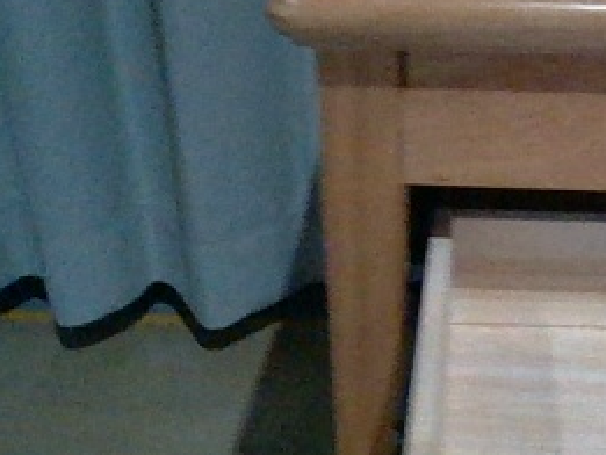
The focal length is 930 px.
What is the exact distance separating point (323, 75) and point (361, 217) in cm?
6.3

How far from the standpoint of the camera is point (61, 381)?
102.7cm

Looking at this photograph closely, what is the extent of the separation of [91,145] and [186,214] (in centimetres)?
11.0

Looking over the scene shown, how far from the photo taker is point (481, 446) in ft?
1.245

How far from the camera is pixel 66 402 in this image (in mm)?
992

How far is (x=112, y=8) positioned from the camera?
868mm

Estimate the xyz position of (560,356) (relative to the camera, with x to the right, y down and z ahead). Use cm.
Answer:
(12.4, 6.2, 43.3)

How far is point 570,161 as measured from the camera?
1.298 feet

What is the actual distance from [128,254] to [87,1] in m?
0.259

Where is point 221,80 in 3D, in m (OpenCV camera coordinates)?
(-0.068, -0.129, 0.863)

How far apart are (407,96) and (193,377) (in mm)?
676

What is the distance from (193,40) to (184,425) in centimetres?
36.7

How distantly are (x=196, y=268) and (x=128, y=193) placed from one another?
0.342ft

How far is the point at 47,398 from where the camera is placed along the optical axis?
0.999 m

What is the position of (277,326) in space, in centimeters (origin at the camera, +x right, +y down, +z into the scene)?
(-2.8, 11.7, 111.2)

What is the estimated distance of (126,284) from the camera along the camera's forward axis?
1021mm

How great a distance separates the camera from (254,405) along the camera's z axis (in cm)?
96.1

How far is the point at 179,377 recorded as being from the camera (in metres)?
1.020
